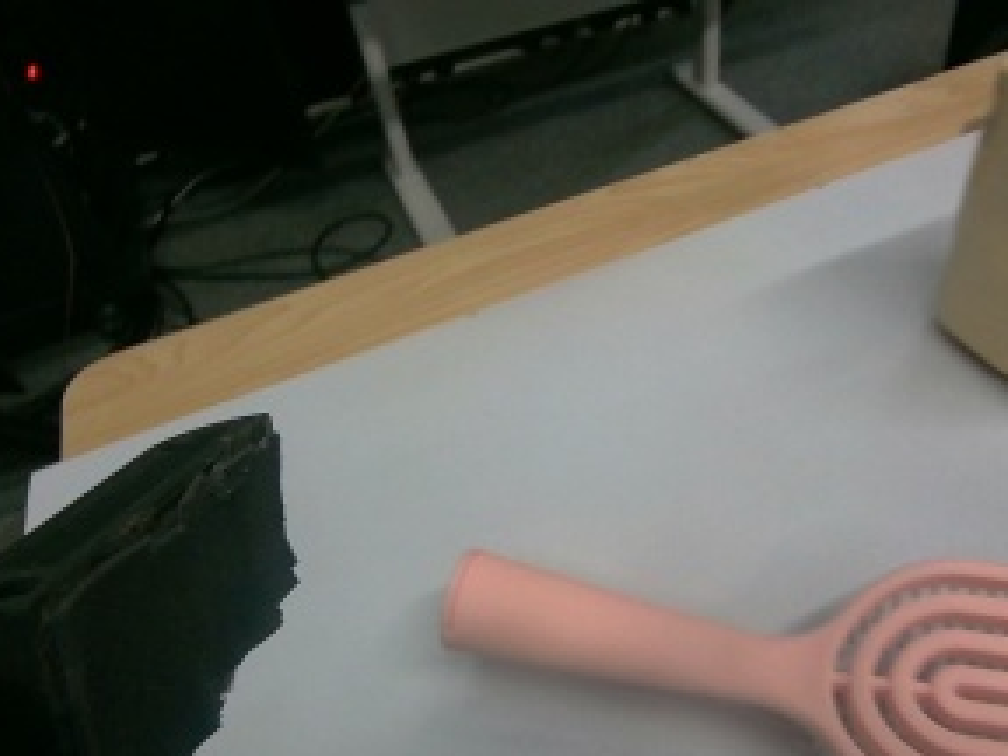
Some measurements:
Operator: Guess how far the pink handle is from the lens. I need it in inches.
Robot: Roughly 8.4 in
Operator: Guess how far the hairbrush at (929, 684) is from the lens. I need it in inches.
Robot: Roughly 7.5 in
Operator: The pink handle: how wide? I need it in inches.
Robot: Roughly 0.9 in
Operator: What is the length of the pink handle at its widest or tallest, whichever is longer? I need it in inches.
Robot: Roughly 3.9 in
Operator: Estimate the real-world distance between the pink handle at (526, 617) and the hairbrush at (929, 684). I need it in inches.
Robot: Roughly 4.2 in
